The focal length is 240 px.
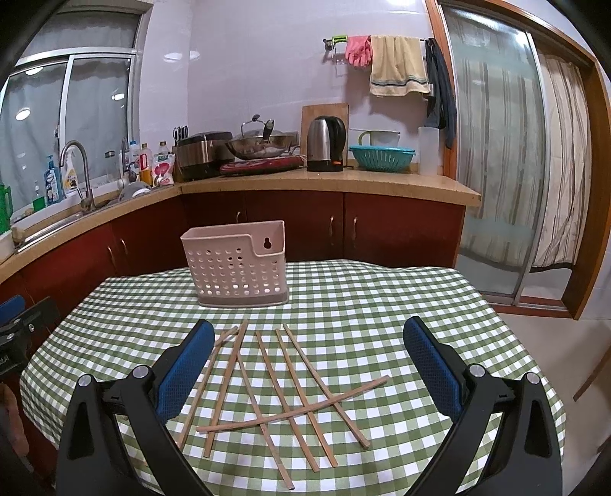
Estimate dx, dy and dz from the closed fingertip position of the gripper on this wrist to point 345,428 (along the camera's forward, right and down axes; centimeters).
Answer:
(8.0, 4.1, 15.5)

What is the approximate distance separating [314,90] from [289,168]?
0.533 meters

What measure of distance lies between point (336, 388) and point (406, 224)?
527 millimetres

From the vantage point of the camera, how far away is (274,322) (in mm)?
388

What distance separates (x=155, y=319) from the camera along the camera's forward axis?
0.383m

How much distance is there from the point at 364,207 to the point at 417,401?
55.2 cm

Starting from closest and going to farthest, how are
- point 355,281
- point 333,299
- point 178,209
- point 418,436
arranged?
point 418,436 < point 333,299 < point 355,281 < point 178,209

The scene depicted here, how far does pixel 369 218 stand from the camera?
677 mm

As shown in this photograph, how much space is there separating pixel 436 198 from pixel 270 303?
0.510m

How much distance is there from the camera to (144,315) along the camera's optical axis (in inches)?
15.33

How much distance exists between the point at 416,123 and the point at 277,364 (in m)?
1.183

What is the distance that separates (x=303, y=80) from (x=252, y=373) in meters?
1.363

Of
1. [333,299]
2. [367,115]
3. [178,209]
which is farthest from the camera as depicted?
[367,115]

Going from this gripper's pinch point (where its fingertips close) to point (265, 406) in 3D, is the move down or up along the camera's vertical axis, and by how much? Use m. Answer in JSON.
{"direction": "down", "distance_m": 0.145}

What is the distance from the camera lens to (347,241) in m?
0.735

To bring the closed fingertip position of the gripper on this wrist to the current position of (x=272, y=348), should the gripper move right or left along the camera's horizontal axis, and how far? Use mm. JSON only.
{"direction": "left", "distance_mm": 55}

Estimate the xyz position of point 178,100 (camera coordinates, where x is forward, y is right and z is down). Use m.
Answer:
(1.243, -0.949, -1.151)

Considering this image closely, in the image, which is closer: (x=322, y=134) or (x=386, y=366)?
(x=386, y=366)

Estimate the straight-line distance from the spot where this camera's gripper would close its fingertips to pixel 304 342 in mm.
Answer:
235

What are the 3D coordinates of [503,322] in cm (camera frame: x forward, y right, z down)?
(32.0, 37.7, 12.7)

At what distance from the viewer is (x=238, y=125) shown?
1.275 m

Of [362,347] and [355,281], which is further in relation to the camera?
[355,281]

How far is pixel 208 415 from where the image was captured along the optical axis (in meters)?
0.219

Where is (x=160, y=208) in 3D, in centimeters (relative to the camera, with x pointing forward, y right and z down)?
(82.1, -61.2, -20.2)

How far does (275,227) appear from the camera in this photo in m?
0.426

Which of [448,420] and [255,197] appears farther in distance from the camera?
[255,197]

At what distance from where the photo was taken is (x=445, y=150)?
35.59 inches
